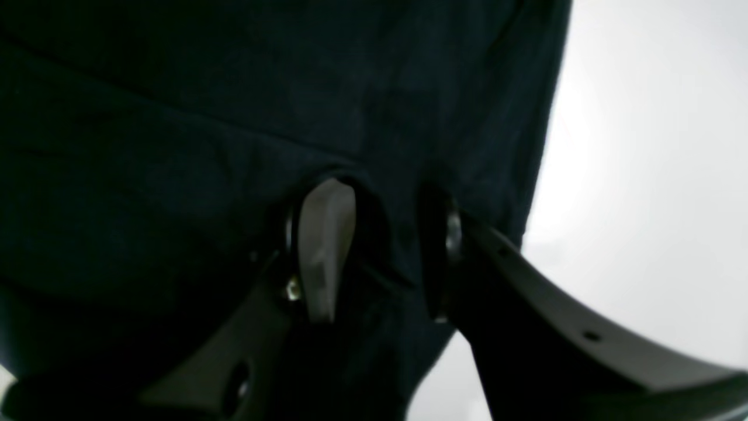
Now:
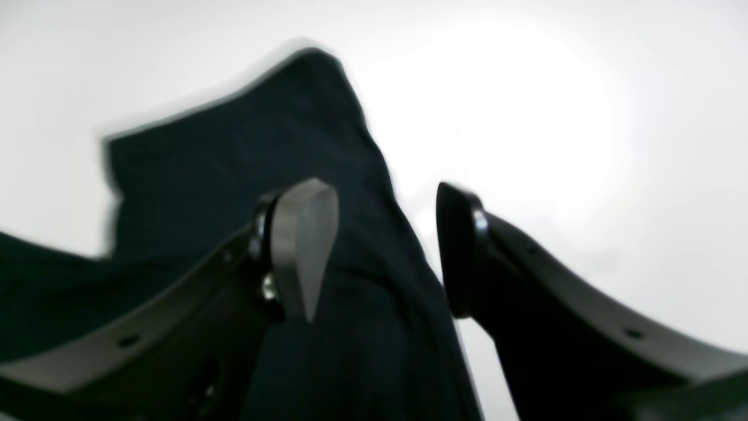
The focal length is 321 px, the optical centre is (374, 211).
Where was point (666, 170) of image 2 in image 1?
[701, 206]
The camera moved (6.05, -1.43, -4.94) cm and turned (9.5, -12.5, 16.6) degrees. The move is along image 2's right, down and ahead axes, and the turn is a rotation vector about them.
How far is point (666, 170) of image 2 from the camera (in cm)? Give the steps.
Match in image 1: (701, 206)
Lens distortion: small
Without the rotation = (701, 206) rotated by (-9.5, 12.5, -16.6) degrees = (865, 132)
Disparity in x = 865 - 666 = 199 px
Pixels from centre = 865 - 374 = 491 px
Depth = (focal length × move right - pixels from centre × move ahead) / disparity = (321 × 6.05 - 491 × (-4.94)) / 199 = (1942.05 - (-2425.54)) / 199 = 4367.59 / 199 = 21.9 cm
